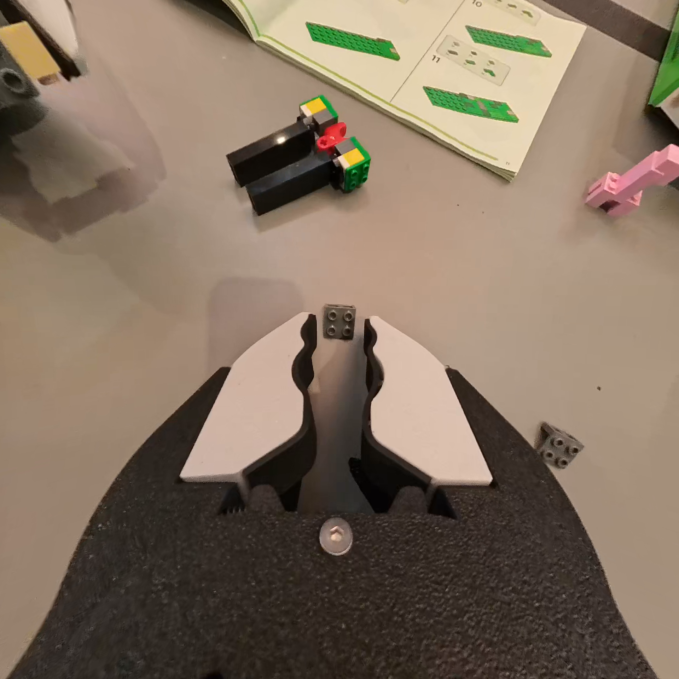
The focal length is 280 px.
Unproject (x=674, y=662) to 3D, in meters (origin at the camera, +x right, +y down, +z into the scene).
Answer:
(0.150, 0.145, 0.128)

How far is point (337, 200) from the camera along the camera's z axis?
17.2cm

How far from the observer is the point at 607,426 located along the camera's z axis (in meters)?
0.154

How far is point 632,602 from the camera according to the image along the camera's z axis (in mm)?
132

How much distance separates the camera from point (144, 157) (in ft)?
0.541

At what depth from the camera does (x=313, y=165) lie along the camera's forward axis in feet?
0.504

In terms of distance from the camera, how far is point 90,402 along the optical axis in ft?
0.427

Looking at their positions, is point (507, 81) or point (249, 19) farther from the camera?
point (507, 81)

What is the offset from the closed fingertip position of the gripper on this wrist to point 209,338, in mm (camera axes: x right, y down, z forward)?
(-66, 9, 0)

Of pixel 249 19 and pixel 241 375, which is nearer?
pixel 241 375

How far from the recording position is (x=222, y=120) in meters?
0.177

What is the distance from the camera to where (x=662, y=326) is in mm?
173

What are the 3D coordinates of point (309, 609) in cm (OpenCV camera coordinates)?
(-0.4, 3.9, 4.1)

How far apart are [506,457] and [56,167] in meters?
0.247

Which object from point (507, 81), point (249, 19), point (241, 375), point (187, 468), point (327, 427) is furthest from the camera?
point (507, 81)

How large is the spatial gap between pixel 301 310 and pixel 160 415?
0.273 ft

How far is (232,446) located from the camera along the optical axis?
2.70 inches

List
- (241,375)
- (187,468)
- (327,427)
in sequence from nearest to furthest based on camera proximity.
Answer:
(187,468) < (241,375) < (327,427)

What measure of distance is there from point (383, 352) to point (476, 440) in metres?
0.041

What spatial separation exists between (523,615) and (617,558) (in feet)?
0.517

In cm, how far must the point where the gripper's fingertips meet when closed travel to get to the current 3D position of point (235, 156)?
10.5

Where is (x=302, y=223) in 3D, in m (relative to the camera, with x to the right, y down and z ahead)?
(-0.021, -0.067, 0.165)

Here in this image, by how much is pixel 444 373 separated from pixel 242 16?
258 mm

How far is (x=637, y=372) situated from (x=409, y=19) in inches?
11.45

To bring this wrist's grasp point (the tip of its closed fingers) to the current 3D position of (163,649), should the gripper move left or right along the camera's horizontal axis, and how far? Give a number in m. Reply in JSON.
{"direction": "left", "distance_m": 0.024}

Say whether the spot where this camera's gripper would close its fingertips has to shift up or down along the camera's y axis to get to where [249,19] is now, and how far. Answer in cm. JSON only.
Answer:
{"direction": "up", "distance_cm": 20.2}

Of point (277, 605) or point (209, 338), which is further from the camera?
point (209, 338)
